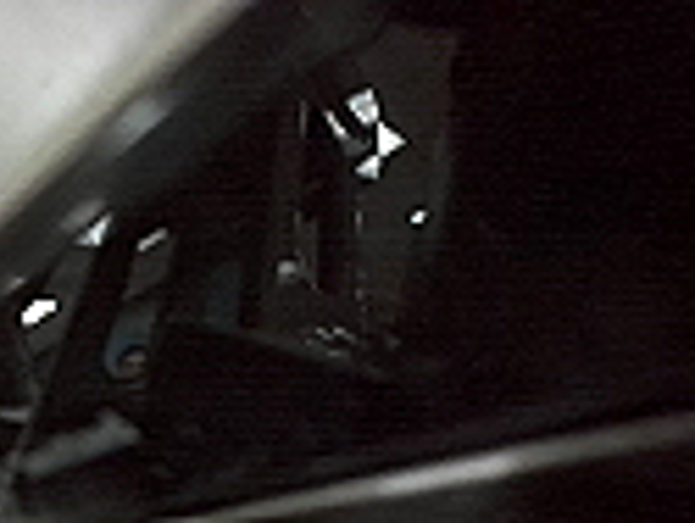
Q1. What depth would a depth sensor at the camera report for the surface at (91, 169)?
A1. Measured from the camera, the surface at (91, 169) is 3.8 inches away.

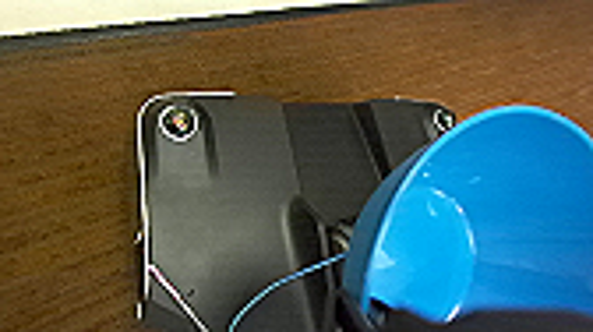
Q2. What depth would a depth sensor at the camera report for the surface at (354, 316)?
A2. Measured from the camera, the surface at (354, 316) is 5.7 inches away.

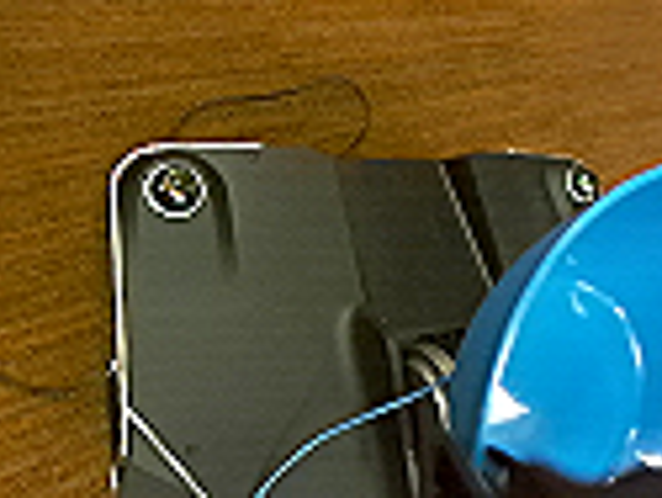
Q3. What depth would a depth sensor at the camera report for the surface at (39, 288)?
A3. Measured from the camera, the surface at (39, 288) is 27.8 inches away.

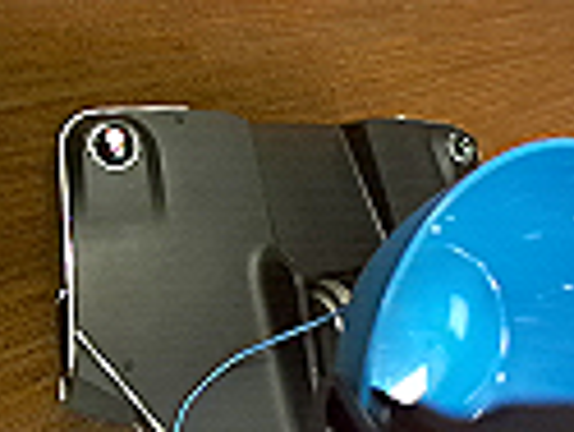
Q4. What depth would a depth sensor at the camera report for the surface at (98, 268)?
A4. Measured from the camera, the surface at (98, 268) is 16.8 inches away.

